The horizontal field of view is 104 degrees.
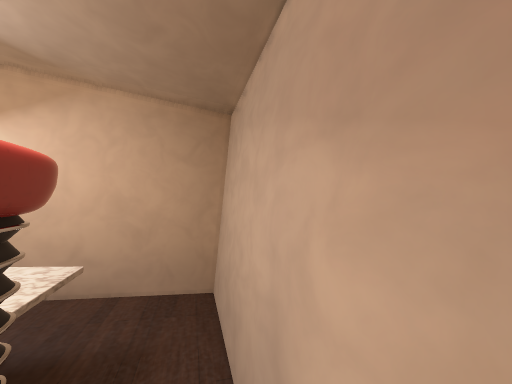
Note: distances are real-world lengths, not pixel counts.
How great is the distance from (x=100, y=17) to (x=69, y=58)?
39.29 inches

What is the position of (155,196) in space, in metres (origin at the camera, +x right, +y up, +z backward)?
(-1.514, -0.068, -3.001)

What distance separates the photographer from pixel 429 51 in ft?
1.521

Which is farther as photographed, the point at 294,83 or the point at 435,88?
the point at 294,83

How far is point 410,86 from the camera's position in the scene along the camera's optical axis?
498 millimetres

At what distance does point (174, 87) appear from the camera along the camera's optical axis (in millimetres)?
2679

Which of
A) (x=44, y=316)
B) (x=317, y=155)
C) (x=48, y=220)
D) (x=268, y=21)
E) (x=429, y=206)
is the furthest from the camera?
(x=48, y=220)

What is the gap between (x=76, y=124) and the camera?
8.942 feet

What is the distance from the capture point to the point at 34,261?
255.5cm

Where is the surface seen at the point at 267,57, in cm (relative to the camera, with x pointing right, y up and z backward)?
(9.9, 115.8, -171.6)

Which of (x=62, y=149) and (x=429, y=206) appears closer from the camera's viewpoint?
(x=429, y=206)

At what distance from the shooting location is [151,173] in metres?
2.992

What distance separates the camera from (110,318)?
2.340 meters

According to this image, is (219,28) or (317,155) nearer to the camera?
(317,155)

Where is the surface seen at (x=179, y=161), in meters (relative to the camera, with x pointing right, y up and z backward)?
(-1.197, 0.477, -3.116)

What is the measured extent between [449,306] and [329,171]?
0.492m

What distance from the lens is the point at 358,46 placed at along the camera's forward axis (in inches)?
26.98

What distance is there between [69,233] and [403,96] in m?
3.689

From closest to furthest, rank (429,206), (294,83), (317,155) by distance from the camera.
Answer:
1. (429,206)
2. (317,155)
3. (294,83)

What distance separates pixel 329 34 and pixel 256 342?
172.5 centimetres

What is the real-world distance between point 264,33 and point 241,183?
135.8 centimetres

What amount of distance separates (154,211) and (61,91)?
2.003 meters

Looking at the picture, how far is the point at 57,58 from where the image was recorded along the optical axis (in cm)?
229.4
